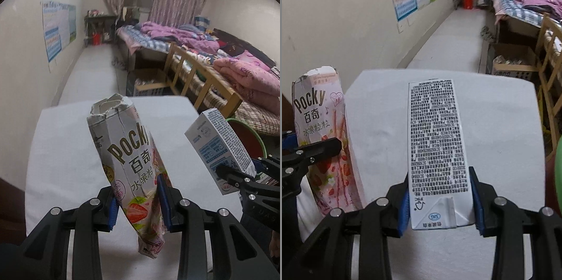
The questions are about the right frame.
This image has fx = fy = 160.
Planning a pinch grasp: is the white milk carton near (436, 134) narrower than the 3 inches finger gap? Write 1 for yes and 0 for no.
1
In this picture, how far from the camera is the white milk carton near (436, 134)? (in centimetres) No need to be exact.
11
